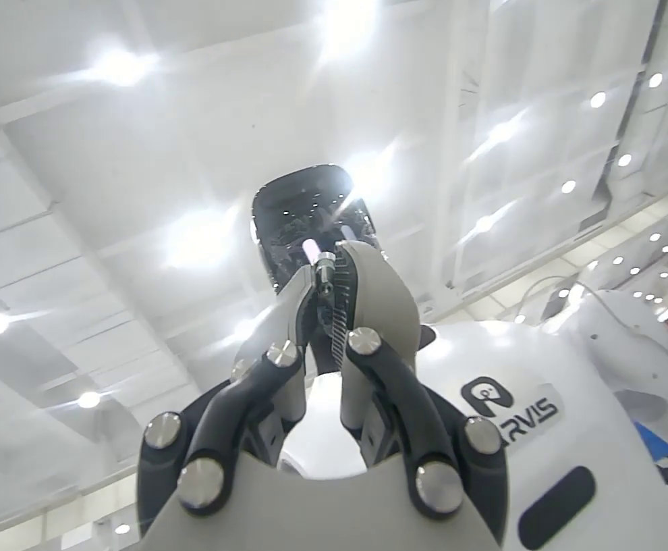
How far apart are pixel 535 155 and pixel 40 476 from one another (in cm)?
883.0

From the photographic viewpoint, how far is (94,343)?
401.9 cm

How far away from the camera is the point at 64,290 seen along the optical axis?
355.7cm

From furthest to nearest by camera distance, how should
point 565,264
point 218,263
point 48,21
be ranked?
point 565,264
point 218,263
point 48,21

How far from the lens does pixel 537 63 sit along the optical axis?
3704 millimetres

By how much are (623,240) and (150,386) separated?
8.022 metres

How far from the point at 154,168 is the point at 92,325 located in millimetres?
2239

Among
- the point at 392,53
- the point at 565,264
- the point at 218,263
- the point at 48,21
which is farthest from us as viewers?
the point at 565,264

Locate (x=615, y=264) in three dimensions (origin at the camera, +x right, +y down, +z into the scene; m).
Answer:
(4.969, -0.196, 5.730)

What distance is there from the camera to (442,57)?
346.8cm

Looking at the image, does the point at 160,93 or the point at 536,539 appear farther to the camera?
the point at 160,93

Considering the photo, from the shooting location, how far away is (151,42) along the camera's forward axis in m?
2.682

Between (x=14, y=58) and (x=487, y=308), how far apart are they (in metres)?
7.006

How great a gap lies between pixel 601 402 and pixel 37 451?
21.722 feet

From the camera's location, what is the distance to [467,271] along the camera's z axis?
18.160ft

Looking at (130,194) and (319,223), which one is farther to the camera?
(130,194)

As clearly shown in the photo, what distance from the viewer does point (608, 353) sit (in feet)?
1.166

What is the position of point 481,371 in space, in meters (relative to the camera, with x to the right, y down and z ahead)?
(0.122, 0.077, 0.269)

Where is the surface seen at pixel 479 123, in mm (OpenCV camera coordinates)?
(1827, -1865, 3966)

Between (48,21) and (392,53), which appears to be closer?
(48,21)

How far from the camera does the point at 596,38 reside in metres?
3.716

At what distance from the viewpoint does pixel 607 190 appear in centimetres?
545.9

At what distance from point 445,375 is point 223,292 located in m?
4.318
